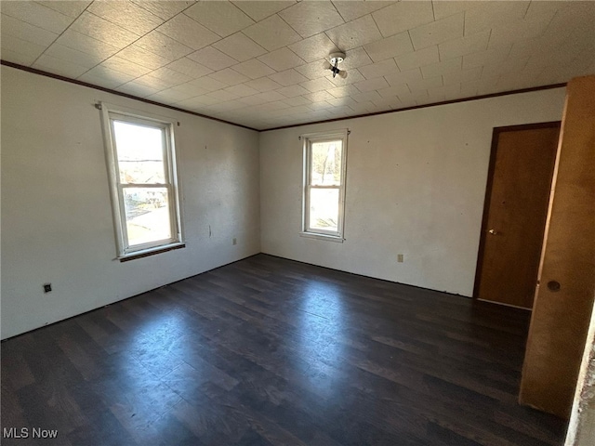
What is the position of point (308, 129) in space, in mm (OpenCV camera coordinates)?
(185, -1615, 4148)

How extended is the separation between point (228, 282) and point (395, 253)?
8.24ft

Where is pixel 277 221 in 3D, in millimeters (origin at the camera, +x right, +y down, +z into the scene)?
(-400, -28, 4797)

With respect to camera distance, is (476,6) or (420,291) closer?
(476,6)

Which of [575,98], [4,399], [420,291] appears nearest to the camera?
[575,98]

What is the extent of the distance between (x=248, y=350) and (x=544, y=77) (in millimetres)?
3725

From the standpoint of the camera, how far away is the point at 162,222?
3430 millimetres

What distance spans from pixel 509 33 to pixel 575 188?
110 centimetres

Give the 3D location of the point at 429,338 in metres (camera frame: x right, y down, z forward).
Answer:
(1.26, 1.10, 2.29)

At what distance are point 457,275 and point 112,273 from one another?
170 inches

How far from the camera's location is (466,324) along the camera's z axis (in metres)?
2.52

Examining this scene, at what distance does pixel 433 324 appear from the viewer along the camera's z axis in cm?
252

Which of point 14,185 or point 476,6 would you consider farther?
point 14,185

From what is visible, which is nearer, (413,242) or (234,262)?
(413,242)

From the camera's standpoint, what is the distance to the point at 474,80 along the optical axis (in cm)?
235

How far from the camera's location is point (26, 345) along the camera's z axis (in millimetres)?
2146

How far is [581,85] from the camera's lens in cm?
134

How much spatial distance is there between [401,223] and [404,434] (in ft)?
8.33

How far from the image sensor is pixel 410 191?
3.35 metres

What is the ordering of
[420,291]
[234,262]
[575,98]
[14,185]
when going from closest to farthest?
[575,98]
[14,185]
[420,291]
[234,262]

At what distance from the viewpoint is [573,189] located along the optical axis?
1.38 metres

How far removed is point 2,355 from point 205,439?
205cm

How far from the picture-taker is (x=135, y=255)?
9.92 feet
